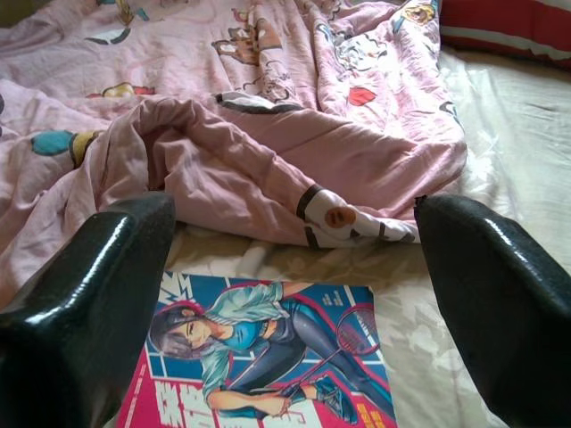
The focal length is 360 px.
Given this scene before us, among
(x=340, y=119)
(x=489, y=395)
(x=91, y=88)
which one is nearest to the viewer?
(x=489, y=395)

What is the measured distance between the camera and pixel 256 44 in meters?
0.743

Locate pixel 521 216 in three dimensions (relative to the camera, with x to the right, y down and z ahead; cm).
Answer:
(31.1, 0.6, 46.7)

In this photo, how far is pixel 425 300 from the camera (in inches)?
14.23

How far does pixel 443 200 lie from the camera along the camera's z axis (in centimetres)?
9.0

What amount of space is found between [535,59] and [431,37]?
0.920 feet

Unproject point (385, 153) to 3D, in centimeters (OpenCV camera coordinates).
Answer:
(12.2, -7.0, 43.1)

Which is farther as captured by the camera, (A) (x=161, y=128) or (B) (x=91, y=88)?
(B) (x=91, y=88)

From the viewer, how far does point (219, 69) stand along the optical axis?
656 millimetres

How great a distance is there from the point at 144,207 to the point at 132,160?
30.0 cm

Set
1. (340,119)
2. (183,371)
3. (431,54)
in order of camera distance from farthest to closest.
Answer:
(431,54) > (340,119) > (183,371)

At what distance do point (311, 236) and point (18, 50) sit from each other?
625mm

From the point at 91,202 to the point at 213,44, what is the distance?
0.536m

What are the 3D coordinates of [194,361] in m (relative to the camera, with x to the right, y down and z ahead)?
(-0.072, 0.118, 0.280)

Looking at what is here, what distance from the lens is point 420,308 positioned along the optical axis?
35.4 cm

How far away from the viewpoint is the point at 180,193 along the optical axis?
0.363 meters

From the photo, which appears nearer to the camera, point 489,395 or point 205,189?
point 489,395

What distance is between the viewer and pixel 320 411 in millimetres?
265

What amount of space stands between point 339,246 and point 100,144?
0.267 meters

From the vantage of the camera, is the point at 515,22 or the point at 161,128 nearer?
the point at 161,128

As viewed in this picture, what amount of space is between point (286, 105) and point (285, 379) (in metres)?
0.286

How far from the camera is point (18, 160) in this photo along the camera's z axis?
34.6cm

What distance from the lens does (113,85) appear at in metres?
0.568
